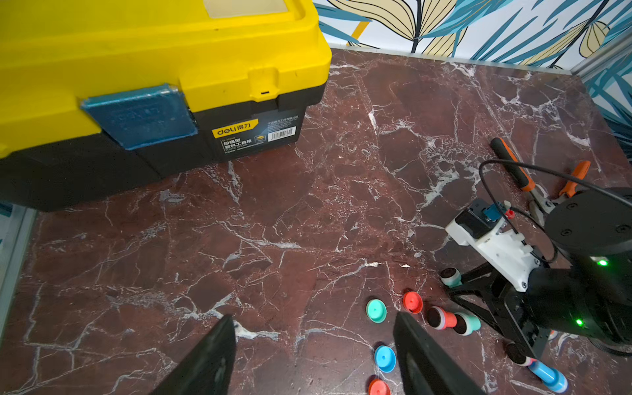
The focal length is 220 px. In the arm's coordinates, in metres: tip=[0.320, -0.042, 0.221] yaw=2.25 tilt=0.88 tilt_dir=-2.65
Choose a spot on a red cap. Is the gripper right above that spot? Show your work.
Red cap: at (413, 303)
Going straight down, the gripper lands at: (279, 303)
Gap right in the image ≈ 0.189 m
Gap up in the image ≈ -0.002 m
Image right, in the arm's axes = (cos(yaw), sin(yaw)) = (cos(2.25), sin(2.25)) = (-0.628, 0.778)
Image up, in the arm's axes = (-sin(yaw), cos(yaw)) = (-0.778, -0.628)
Move = gap right × image right + gap up × image up = 0.189 × (-0.628, 0.778) + (-0.002) × (-0.778, -0.628) = (-0.117, 0.148) m
Target = tip + move = (0.320, -0.042) + (-0.117, 0.148) = (0.203, 0.106) m
Length of the move = √((-0.117)² + 0.148²) = 0.189 m
Lined up (within 0.02 m)? 0.189 ≥ 0.02, so no
